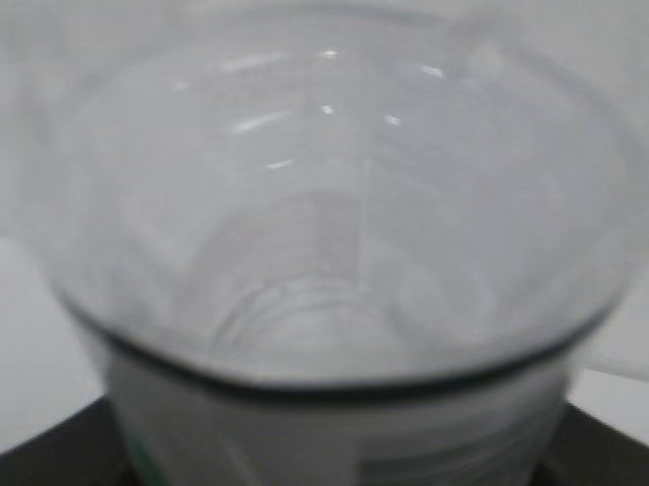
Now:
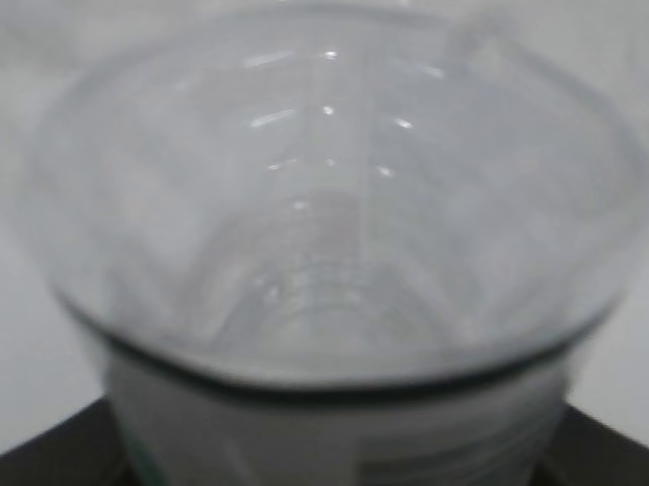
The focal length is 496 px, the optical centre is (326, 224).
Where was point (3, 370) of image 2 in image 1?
out of view
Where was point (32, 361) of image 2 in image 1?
out of view
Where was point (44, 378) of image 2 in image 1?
out of view
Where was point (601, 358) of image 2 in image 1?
out of view
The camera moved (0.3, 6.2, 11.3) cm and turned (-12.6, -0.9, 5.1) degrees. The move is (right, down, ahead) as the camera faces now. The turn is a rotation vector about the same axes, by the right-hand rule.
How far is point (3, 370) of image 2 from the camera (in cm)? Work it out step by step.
In image 1: out of view, so can't triangulate
Estimated depth ≈ 19.8 cm
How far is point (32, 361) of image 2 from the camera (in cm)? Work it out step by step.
In image 1: out of view, so can't triangulate
Estimated depth ≈ 20.1 cm
